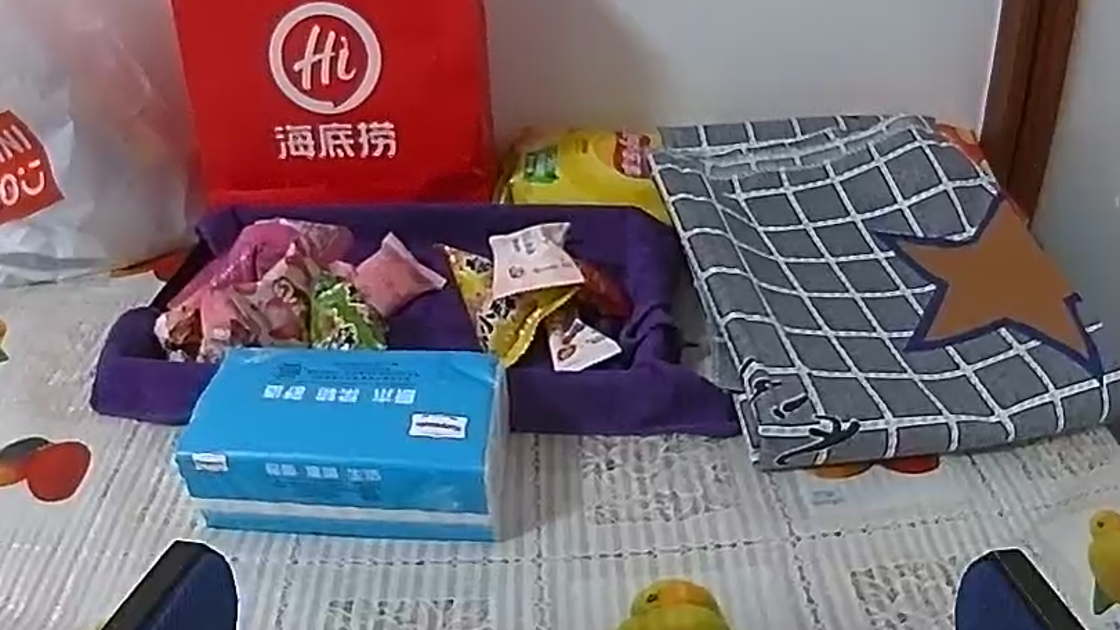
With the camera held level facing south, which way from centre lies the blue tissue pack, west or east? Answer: east
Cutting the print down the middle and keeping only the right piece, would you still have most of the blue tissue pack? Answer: no
